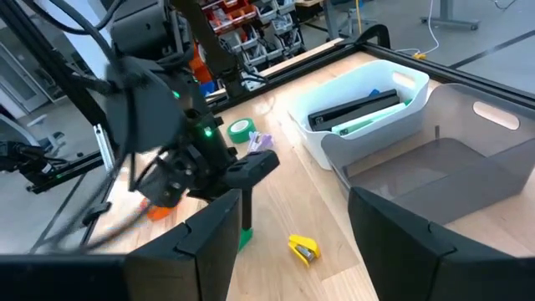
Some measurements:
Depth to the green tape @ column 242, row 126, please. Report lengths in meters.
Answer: It's roughly 0.586 meters from the lens.
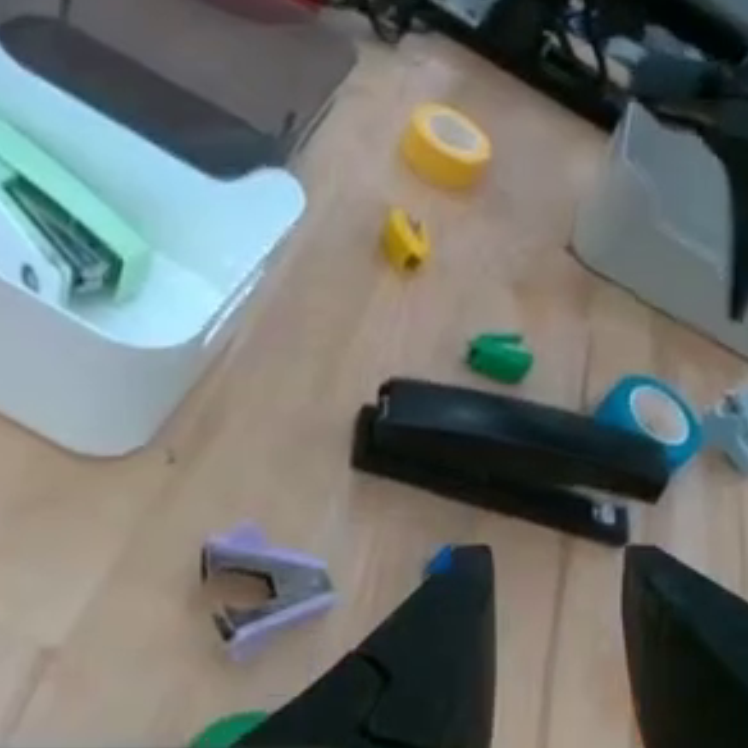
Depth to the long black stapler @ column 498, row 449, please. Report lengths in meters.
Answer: It's roughly 0.388 meters from the lens.
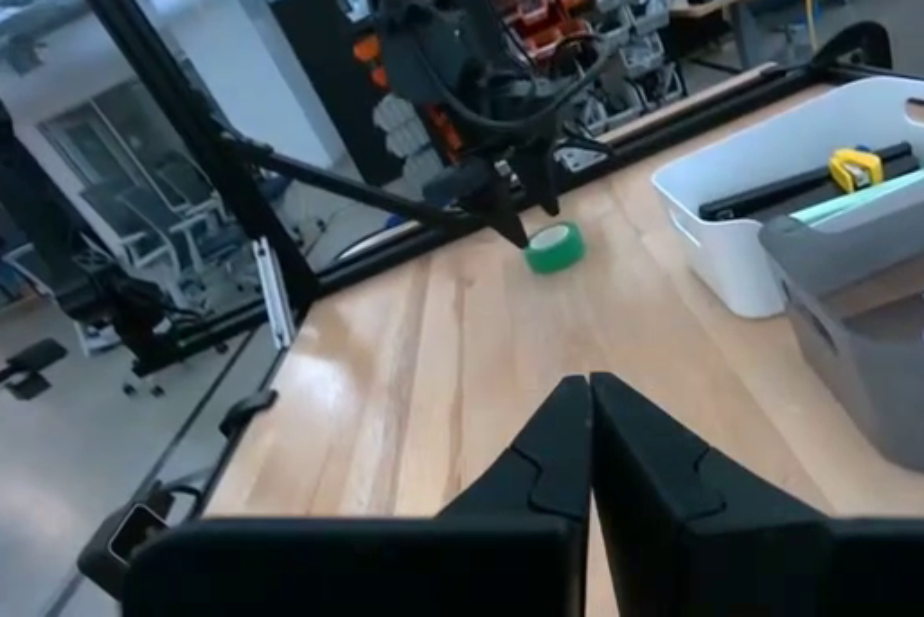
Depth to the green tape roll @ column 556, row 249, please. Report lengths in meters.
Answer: It's roughly 0.571 meters from the lens.
